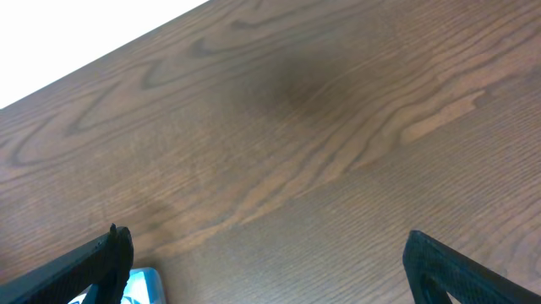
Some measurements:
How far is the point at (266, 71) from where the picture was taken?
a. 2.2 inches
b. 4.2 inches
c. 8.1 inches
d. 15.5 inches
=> d. 15.5 inches
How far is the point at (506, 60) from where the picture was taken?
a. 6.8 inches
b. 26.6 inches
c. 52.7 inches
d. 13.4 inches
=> d. 13.4 inches
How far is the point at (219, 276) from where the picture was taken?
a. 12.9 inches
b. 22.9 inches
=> a. 12.9 inches
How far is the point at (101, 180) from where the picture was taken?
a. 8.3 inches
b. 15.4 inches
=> b. 15.4 inches
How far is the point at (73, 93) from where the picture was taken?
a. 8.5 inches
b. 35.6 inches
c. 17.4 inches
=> c. 17.4 inches
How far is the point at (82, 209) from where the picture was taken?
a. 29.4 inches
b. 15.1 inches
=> b. 15.1 inches
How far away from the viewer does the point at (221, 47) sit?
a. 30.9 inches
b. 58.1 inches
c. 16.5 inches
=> c. 16.5 inches
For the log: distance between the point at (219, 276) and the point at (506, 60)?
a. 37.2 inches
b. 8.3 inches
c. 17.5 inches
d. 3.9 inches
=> c. 17.5 inches
